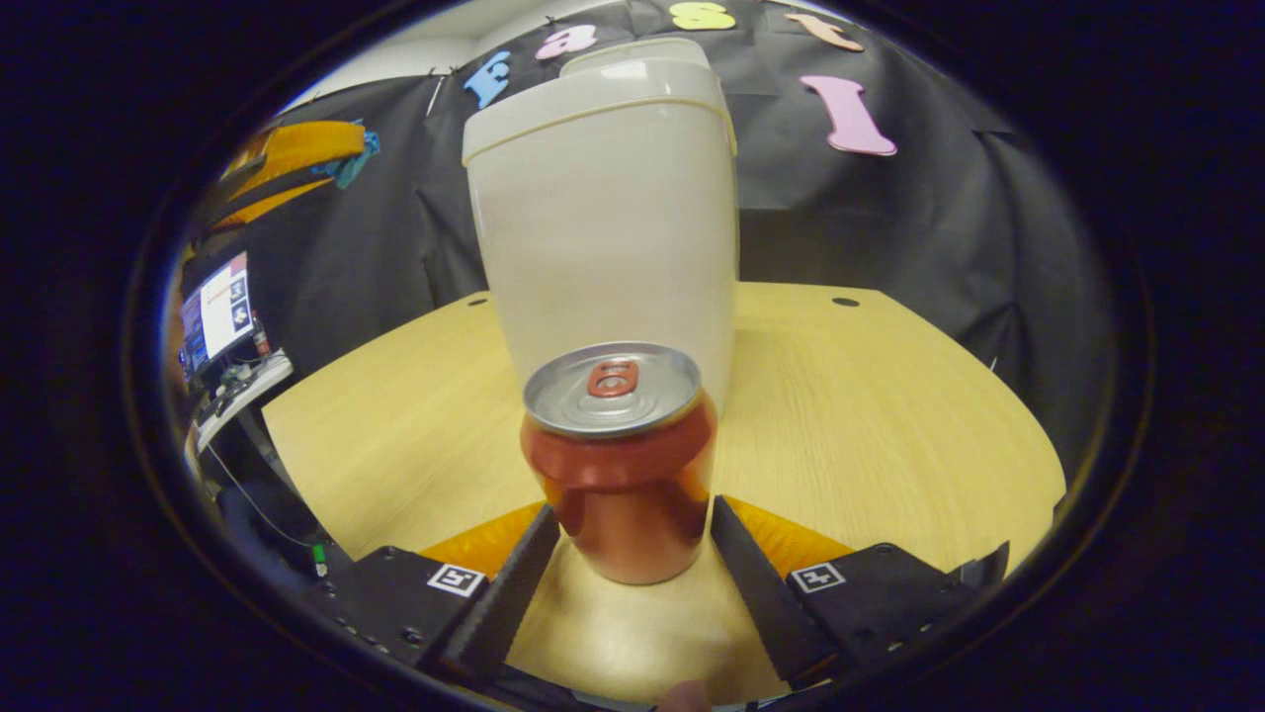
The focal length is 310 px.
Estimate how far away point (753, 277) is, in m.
0.650
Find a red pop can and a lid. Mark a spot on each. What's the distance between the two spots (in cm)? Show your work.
Red pop can: pixel (617, 436), depth ≈ 8.1 cm
Lid: pixel (586, 403), depth ≈ 9.3 cm
Gap across the image ≈ 1.3 cm
Depth gap = 9.3 - 8.1 = 1.2 cm
Total distance = √(gap across the image² + depth gap²) = √(1.3² + 1.2²) = 1.8 cm
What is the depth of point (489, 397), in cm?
30.1
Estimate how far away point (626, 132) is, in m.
0.132
